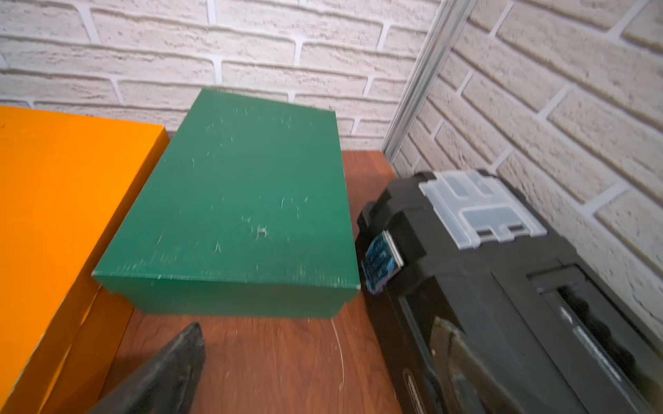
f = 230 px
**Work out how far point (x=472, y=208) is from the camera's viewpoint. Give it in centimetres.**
Roughly 26.9 centimetres from the viewpoint.

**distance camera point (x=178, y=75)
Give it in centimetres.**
Somewhere near 39.7 centimetres.

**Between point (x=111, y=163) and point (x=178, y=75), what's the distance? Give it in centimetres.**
Estimated: 20.4 centimetres.

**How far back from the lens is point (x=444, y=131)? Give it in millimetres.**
Roughly 463 millimetres from the viewpoint.

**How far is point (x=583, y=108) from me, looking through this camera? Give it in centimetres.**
It's roughly 26.3 centimetres from the lens.

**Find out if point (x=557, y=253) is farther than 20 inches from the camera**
no

